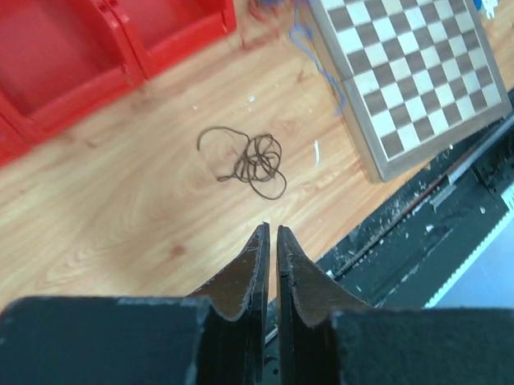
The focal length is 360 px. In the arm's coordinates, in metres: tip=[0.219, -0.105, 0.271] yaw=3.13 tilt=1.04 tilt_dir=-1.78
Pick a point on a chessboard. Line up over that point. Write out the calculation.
Chessboard: pixel (401, 44)
Going straight down, the gripper lands at: (195, 230)
Gap right in the image ≈ 0.268 m
Gap up in the image ≈ 0.263 m
Image right, in the arm's axes = (cos(yaw), sin(yaw)) = (cos(3.13), sin(3.13)) = (-1.000, 0.012)
Image up, in the arm's axes = (-sin(yaw), cos(yaw)) = (-0.012, -1.000)
Move = gap right × image right + gap up × image up = 0.268 × (-1.000, 0.012) + 0.263 × (-0.012, -1.000) = (-0.271, -0.260) m
New position = tip + move = (0.219, -0.105) + (-0.271, -0.260) = (-0.052, -0.365) m
Length of the move = √((-0.271)² + (-0.260)²) = 0.376 m
Already lined up (within 0.02 m)? 0.376 ≥ 0.02, so no
